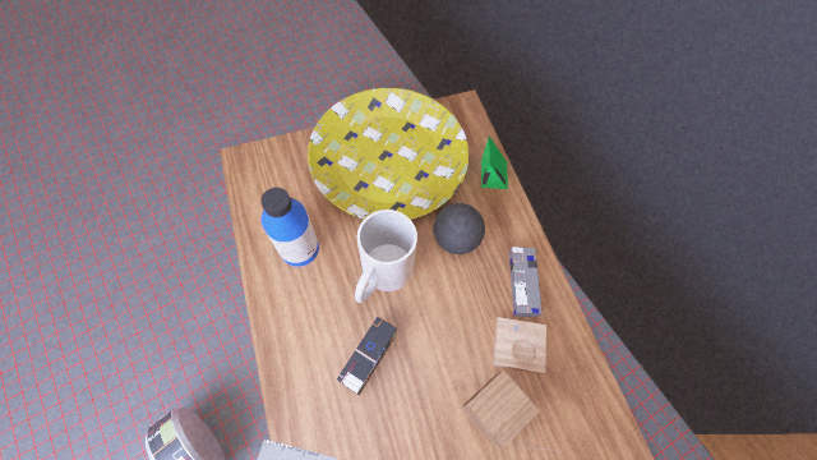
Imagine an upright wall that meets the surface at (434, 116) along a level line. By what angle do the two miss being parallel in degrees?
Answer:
62 deg
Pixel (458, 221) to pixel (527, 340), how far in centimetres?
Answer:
16.7 cm
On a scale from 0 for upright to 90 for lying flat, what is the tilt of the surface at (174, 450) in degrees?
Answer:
86 deg
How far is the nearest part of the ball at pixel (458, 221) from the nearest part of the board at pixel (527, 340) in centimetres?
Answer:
8.8 cm
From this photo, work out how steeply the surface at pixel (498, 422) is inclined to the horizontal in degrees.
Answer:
0 deg
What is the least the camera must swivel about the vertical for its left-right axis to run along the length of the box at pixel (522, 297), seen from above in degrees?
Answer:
89 deg
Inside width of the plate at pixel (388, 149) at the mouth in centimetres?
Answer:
22.5 cm
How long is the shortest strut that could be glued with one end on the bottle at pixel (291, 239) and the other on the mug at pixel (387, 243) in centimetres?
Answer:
6.2 cm
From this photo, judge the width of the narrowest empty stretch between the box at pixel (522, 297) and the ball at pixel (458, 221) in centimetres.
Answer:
4.2 cm
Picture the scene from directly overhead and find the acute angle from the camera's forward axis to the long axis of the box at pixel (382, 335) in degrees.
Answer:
28 deg
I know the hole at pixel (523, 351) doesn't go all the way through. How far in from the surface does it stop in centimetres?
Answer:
0.8 cm
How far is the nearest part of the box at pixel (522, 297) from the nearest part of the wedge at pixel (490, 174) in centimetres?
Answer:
9.8 cm
